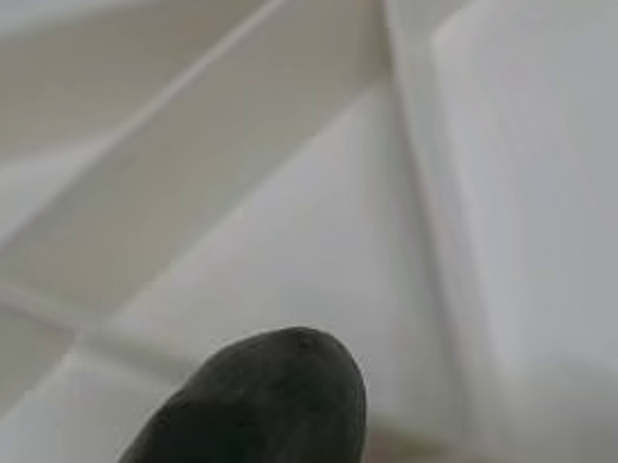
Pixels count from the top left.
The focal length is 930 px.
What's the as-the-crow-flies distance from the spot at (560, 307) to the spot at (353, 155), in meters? 0.048 m.
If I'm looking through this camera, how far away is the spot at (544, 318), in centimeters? 13.7 cm.
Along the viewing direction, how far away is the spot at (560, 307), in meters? 0.138 m.
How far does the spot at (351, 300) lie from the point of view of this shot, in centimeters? 15.3 cm.
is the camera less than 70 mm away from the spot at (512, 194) No.
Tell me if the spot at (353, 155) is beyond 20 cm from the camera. No.
